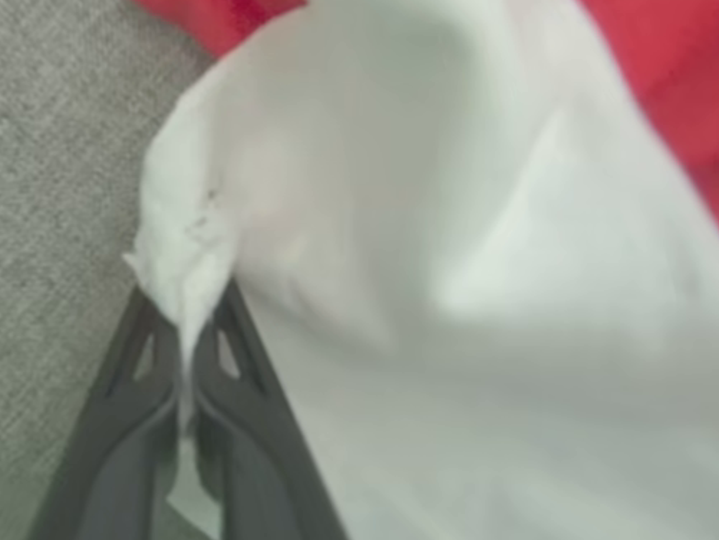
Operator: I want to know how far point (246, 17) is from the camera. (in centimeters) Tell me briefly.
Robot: Point (246, 17) is at a depth of 10.4 cm.
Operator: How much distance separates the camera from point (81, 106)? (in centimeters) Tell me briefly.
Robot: The depth of point (81, 106) is 10.4 cm.
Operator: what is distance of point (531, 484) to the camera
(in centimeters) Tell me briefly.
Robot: In camera coordinates, point (531, 484) has a depth of 11.2 cm.
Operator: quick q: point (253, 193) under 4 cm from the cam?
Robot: No.
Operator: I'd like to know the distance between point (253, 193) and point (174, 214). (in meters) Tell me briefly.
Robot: The real-world distance between point (253, 193) and point (174, 214) is approximately 0.011 m.
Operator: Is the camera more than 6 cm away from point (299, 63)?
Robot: Yes.
